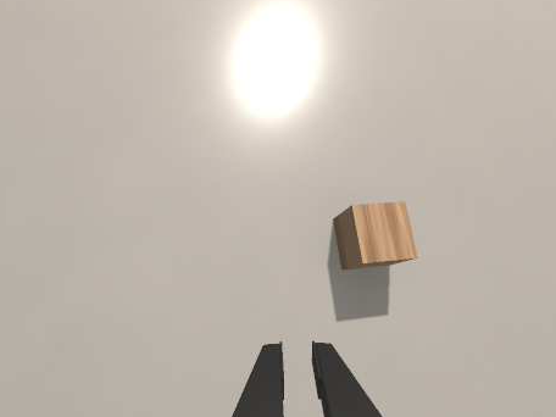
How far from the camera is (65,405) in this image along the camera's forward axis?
0.633 feet

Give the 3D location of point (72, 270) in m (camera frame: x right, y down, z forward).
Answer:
(-0.119, 0.035, 0.211)

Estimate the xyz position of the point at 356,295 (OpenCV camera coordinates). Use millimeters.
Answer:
(50, 56, 239)

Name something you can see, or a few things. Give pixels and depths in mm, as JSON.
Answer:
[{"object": "cube", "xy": [374, 235], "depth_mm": 215}]

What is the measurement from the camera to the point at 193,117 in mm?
251

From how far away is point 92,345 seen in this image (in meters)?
0.203

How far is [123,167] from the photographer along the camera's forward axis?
0.232 metres

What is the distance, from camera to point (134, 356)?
205 mm

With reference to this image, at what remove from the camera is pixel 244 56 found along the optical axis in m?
0.272

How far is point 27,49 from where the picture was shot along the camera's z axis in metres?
0.241

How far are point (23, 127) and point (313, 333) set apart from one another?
8.80 inches

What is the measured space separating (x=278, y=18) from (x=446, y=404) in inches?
11.64

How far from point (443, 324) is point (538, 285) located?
8.2 centimetres

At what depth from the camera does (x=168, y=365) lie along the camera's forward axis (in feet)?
0.680

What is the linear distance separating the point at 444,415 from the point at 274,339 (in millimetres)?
113
